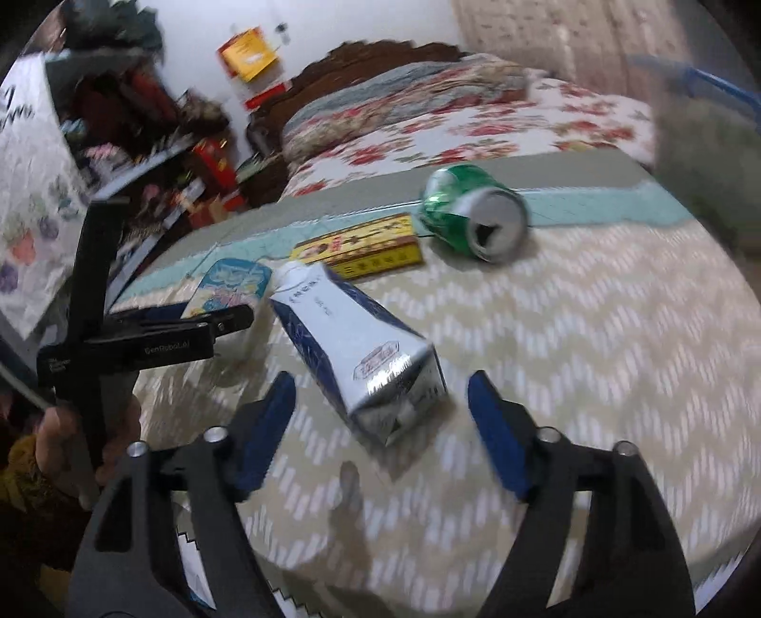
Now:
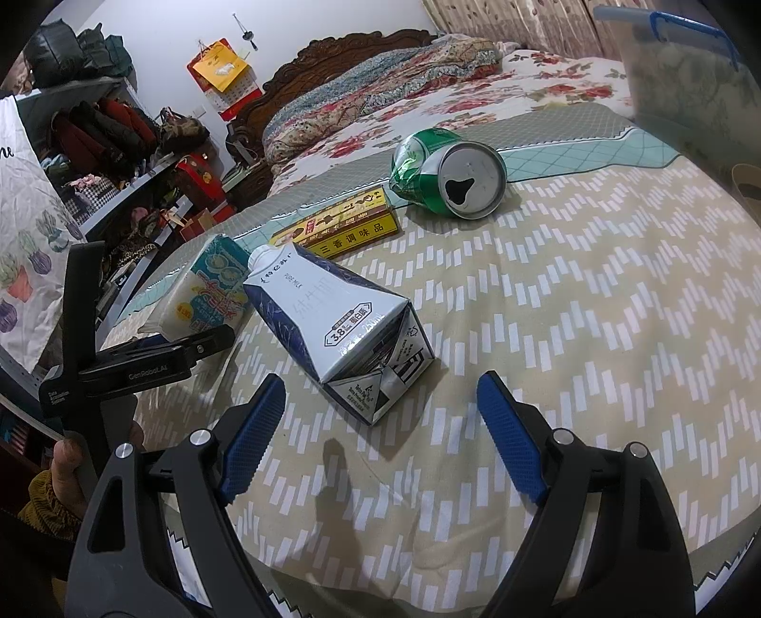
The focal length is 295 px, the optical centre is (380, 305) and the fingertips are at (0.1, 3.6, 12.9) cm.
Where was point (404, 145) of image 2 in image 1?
[436, 177]
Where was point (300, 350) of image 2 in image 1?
[330, 377]
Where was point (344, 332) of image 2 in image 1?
[372, 367]
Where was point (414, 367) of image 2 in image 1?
[428, 398]
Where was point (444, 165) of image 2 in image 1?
[475, 209]
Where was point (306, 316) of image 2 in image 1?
[335, 345]
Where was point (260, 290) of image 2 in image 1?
[289, 310]
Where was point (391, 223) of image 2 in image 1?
[415, 254]
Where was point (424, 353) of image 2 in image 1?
[438, 387]
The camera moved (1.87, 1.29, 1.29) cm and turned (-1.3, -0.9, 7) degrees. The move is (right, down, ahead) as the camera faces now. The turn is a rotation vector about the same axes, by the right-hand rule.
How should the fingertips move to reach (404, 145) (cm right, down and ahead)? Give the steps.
Match in image 1: (436, 177)
Lens distortion: noticeable, but triangulation still works here
Corrected for the turn = (436, 177) rotated by (1.3, 0.9, -7) degrees = (425, 162)
Shift in x = 425 - 404 = 21 px
Pixels from centre = 425 - 380 = 45 px
Depth = (focal length · move right - pixels from centre · move ahead) / shift = (295 · 1.87 - 45 · 1.29) / 21 = (551.65 - 58.05) / 21 = 493.6 / 21 = 23.5 cm
Right of the camera ≈ 2.2 cm
Down from the camera ≈ -14.3 cm
From the fingertips = (right, down, depth) - fingertips = (2.2, -14.3, 23.5) - (0.1, 3.6, 12.9) = (2.1, -17.9, 10.6) cm
If I closed now, would that point be between the fingertips? no
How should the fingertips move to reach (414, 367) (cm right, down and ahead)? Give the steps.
Match in image 1: (428, 398)
Lens distortion: too large to triangulate
Depth by eye ≈ 12.8 cm
Right of the camera = (x - centre x) · depth / focal length = (414 - 380) · 12.8 / 295 = 1.5 cm
Down from the camera = (y - centre y) · depth / focal length = (367 - 305) · 12.8 / 295 = 2.7 cm
From the fingertips = (right, down, depth) - fingertips = (1.5, 2.7, 12.8) - (0.1, 3.6, 12.9) = (1.4, -0.9, -0.1) cm
If I closed now, would that point be between the fingertips? yes
